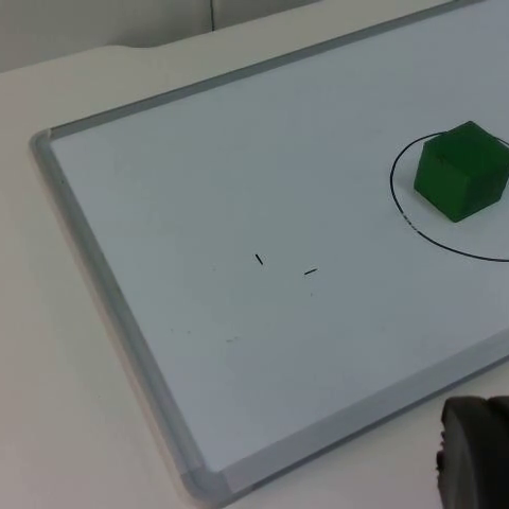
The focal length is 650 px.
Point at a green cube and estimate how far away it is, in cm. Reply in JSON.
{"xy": [462, 169], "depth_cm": 48.6}
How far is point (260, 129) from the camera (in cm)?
61.1
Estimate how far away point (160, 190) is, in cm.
56.2
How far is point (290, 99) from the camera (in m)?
0.641
